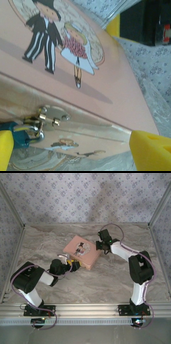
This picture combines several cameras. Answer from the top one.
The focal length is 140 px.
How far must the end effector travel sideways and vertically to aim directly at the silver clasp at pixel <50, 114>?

Approximately 12 millimetres to the left and 17 millimetres up.

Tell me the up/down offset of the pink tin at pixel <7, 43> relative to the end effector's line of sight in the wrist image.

Looks like 59 millimetres up.

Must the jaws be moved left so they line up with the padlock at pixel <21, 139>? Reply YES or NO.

YES

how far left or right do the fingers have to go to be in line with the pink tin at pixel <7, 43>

Estimate: 35 millimetres to the left.

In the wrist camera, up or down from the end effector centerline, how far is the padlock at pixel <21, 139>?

7 millimetres down.

